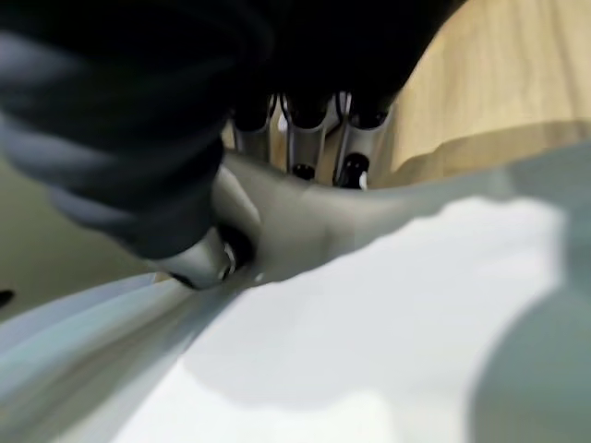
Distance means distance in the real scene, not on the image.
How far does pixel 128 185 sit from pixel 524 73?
0.22 m

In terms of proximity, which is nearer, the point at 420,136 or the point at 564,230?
the point at 564,230

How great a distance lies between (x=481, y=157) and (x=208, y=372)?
0.598ft

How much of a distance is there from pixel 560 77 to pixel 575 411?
0.17 m

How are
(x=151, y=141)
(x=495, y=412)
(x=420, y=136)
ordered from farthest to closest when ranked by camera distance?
1. (x=420, y=136)
2. (x=495, y=412)
3. (x=151, y=141)

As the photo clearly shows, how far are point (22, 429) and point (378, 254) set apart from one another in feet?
0.50

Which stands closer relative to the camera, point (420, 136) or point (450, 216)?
point (450, 216)

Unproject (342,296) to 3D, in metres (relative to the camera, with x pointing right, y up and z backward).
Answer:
(0.022, -0.022, -0.105)

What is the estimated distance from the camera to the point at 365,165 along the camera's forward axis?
0.13m

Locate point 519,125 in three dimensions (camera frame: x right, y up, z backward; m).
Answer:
(0.131, 0.061, -0.160)

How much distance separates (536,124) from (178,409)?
0.697 feet

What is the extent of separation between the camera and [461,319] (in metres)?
0.09

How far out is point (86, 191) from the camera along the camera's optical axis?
5.6 centimetres

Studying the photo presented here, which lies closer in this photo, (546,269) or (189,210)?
(189,210)

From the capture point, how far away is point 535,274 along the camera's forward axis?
0.10 m

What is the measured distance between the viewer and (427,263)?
10.8 centimetres

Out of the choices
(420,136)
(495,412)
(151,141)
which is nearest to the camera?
(151,141)

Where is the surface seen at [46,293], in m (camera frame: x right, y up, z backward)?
(-0.082, -0.020, -0.101)

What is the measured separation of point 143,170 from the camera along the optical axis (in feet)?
0.19

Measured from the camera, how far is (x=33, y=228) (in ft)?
0.30

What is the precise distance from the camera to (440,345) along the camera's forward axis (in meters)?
0.09

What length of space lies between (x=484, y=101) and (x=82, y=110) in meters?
0.21

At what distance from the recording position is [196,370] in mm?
96
